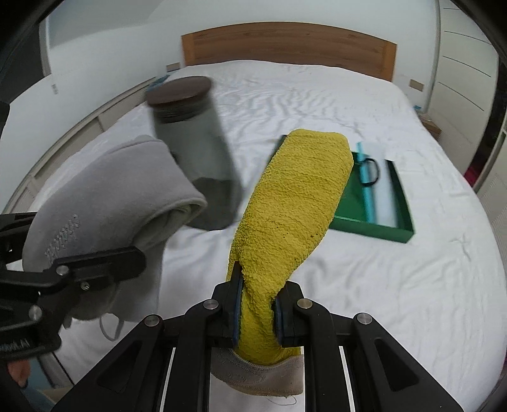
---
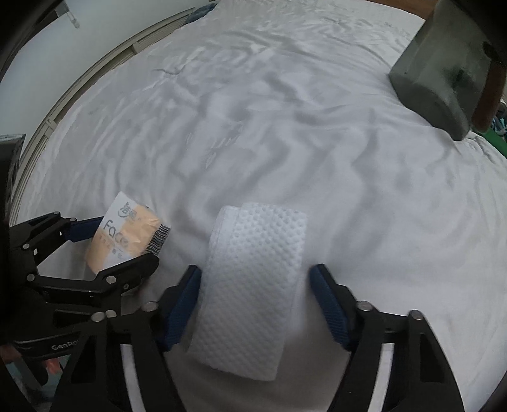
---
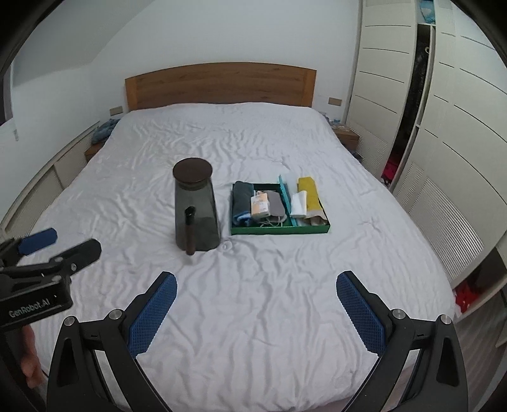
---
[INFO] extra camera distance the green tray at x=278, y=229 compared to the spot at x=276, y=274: 10.1cm.
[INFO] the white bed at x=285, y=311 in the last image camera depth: 41.1cm.
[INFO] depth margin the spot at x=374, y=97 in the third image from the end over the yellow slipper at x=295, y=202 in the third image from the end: 70.3cm.
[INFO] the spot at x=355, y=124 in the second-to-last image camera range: 15.7cm.
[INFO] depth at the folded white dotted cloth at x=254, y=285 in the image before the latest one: 10.6cm.
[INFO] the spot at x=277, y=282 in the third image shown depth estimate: 47.0cm.
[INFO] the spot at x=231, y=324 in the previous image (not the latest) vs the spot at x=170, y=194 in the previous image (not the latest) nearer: The spot at x=231, y=324 in the previous image (not the latest).
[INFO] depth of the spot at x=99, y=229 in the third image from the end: 7.3cm.
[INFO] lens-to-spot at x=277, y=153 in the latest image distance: 104.3cm.
